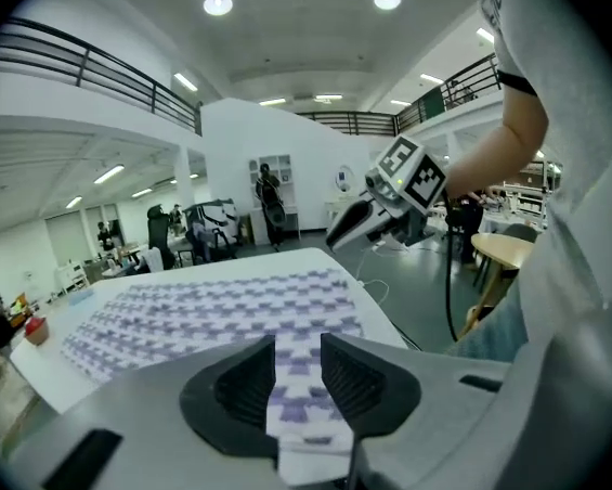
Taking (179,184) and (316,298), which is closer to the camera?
(316,298)

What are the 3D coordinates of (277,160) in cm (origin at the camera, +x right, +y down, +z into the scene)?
(-69.3, -213.8, 389.1)

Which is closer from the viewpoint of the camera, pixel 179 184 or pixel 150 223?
pixel 150 223

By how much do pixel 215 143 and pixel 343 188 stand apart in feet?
12.176

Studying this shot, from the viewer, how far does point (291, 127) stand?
368.5cm

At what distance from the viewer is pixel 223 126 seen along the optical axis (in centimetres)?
355.1

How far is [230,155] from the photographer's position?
3799 mm

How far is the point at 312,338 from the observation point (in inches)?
9.28

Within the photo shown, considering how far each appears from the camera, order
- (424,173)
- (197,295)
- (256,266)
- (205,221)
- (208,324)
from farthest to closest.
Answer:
(205,221) > (256,266) > (197,295) > (208,324) > (424,173)

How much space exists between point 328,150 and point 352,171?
85.9 cm

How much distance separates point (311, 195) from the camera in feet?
14.098

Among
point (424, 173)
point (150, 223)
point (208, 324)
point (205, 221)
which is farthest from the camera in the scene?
point (205, 221)

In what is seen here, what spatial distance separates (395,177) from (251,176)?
4.350 meters

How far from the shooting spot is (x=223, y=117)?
3475mm

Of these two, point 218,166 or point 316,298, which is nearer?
point 316,298

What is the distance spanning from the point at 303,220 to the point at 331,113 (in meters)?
4.079

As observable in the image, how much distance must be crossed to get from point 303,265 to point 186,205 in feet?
13.339

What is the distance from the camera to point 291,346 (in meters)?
0.223

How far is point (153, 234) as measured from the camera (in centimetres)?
177.4

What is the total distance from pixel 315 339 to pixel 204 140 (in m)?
5.391

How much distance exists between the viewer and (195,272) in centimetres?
50.6

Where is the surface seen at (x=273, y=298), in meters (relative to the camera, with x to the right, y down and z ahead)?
(-0.072, 0.119, 0.347)

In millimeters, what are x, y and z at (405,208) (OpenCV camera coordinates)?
(140, -52, 211)
